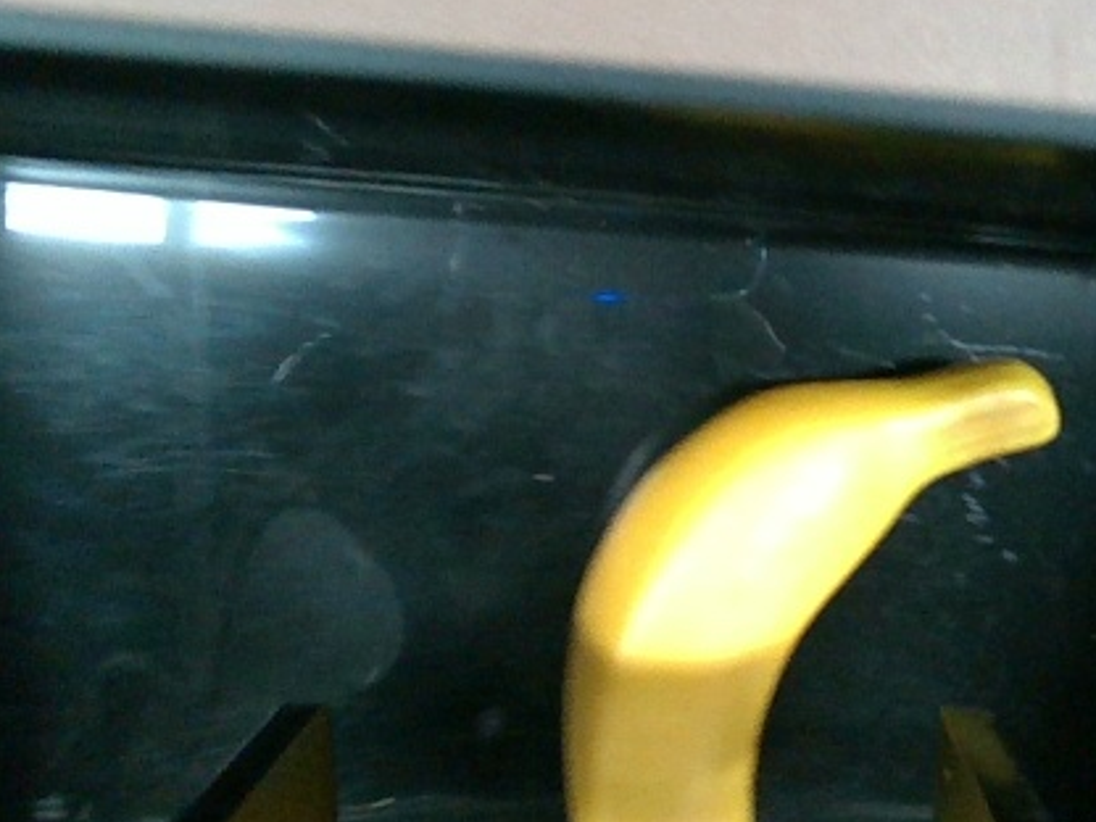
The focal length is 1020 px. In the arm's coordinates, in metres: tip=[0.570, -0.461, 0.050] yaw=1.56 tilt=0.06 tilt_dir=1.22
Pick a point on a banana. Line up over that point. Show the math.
Banana: pixel (717, 636)
Spot straight below the gripper: (635, 740)
Gap right in the image ≈ 0.015 m
Gap up in the image ≈ 0.017 m
Image right, in the arm's axes = (cos(yaw), sin(yaw)) = (cos(1.56), sin(1.56)) = (0.011, 1.000)
Image up, in the arm's axes = (-sin(yaw), cos(yaw)) = (-1.000, 0.011)
Move = gap right · image right + gap up · image up = 0.015 · (0.011, 1.000) + 0.017 · (-1.000, 0.011) = (-0.017, 0.015) m
New position = tip + move = (0.570, -0.461) + (-0.017, 0.015) = (0.553, -0.446) m
Distance to move = √((-0.017)² + 0.015²) = 0.023 m
Lined up to begin with (within 0.02 m)? 0.023 ≥ 0.02, so no
